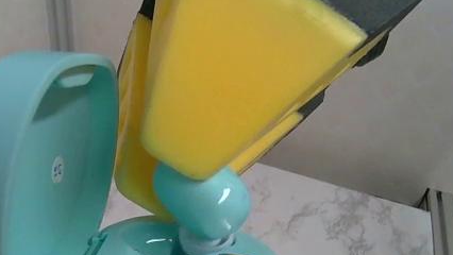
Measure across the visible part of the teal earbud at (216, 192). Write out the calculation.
True size ≈ 1.5 cm
Edge pixels: (172, 215), (241, 180)
Size in the image = √((241 - 172)² + (215 - 180)²) = 77 px
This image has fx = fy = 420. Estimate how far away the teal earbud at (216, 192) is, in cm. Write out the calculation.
Depth = focal length · true size / size in the image = 420 · 1.5 / 77 = 8.2 cm
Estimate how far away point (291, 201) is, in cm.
64.5
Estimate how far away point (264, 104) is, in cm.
6.8
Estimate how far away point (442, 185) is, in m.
0.686
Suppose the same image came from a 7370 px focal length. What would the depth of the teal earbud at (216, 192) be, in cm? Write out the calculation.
Depth = focal length · true size / size in the image = 7370 · 1.5 / 77 = 143.6 cm
